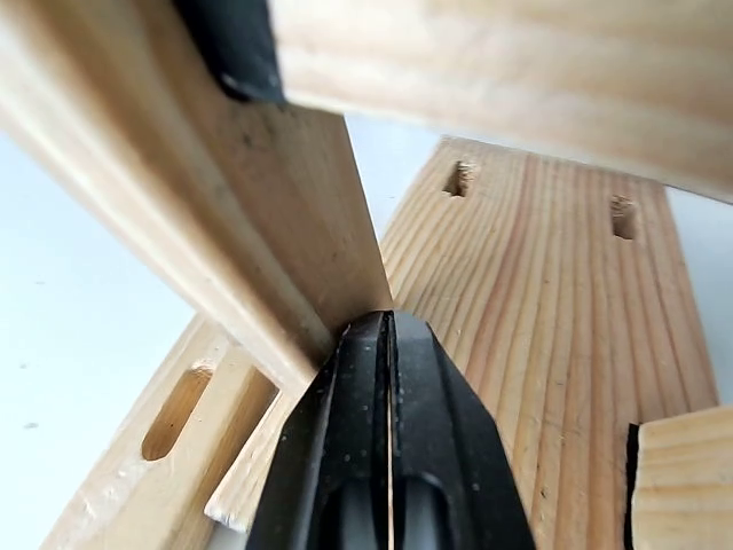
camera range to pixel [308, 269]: 7.1 centimeters
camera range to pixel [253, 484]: 10.0 centimeters
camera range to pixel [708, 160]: 3.6 centimeters
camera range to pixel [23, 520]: 10.1 centimeters
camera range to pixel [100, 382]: 13.1 centimeters
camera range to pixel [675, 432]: 9.5 centimeters
